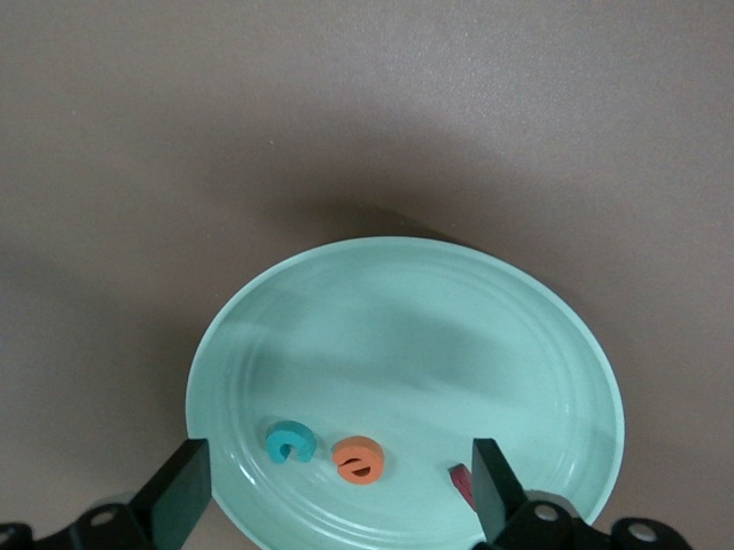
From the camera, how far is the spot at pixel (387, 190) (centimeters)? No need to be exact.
About 19 centimeters from the camera.
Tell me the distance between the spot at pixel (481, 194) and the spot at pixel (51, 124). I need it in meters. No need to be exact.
The distance is about 0.19 meters.
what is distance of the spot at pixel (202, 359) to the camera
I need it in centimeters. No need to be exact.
20 centimeters.
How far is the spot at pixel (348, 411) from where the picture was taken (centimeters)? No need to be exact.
About 23 centimeters from the camera.
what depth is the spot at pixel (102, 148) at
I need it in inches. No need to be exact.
It's about 8 inches away.
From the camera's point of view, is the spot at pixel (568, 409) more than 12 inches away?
Nope.
